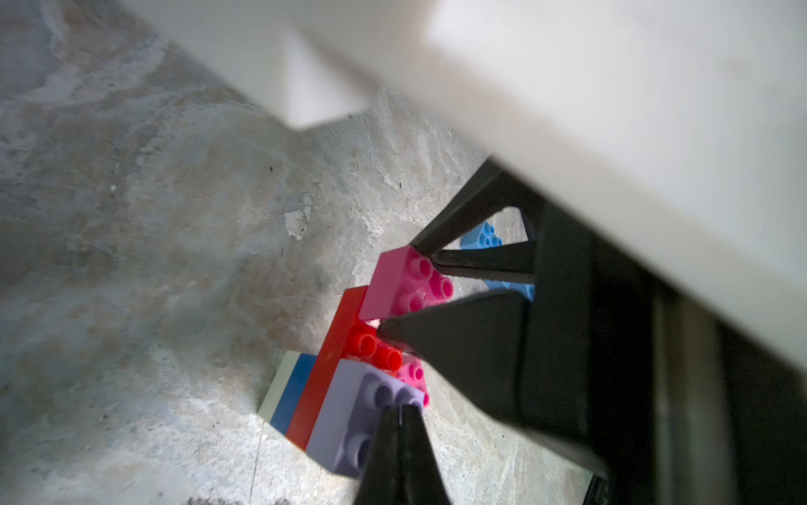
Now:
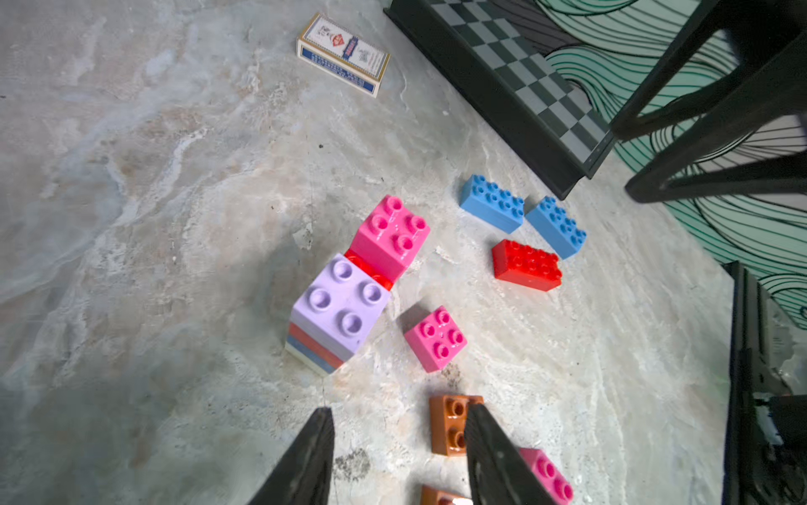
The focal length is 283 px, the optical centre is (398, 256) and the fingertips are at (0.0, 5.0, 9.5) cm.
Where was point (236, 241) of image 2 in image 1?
[211, 196]
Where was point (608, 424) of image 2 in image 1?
[508, 498]
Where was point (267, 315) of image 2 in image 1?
[224, 310]
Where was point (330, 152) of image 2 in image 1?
[358, 128]
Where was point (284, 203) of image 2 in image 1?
[287, 168]
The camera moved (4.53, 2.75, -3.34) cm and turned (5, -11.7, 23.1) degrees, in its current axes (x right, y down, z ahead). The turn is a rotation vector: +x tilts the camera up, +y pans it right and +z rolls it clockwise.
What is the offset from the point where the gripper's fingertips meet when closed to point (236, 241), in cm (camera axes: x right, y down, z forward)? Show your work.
Match in image 1: (211, 196)
Lens distortion: small
Without the rotation = (211, 196) rotated by (-5, 11.7, -23.1) degrees = (282, 284)
Parallax in x = 282 - 236 = 46 px
Pixels from centre = 282 - 398 = -116 px
Depth = (focal length × move right - pixels from centre × move ahead) / parallax = (283 × 4.53 - (-116) × (-3.34)) / 46 = (1281.99 - 387.44) / 46 = 894.55 / 46 = 19.4 cm
Right of the camera = (x - centre x) × depth / focal length = (236 - 398) × 19.4 / 283 = -11.1 cm
Down from the camera = (y - centre y) × depth / focal length = (241 - 256) × 19.4 / 283 = -1.0 cm
From the fingertips = (right, down, depth) - fingertips = (-11.1, -1.0, 19.4) - (0.0, 5.0, 9.5) = (-11.1, -6.0, 9.9) cm
Between the fingers? no
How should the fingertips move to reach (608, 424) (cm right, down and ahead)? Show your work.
Match in image 1: (508, 498)
Lens distortion: small, but non-square pixels can throw off triangulation
Depth by eye ≈ 24.5 cm
Right of the camera ≈ 18.3 cm
Down from the camera ≈ 13.6 cm
From the fingertips = (right, down, depth) - fingertips = (18.3, 13.6, 24.5) - (0.0, 5.0, 9.5) = (18.3, 8.6, 15.0) cm
Between the fingers? no
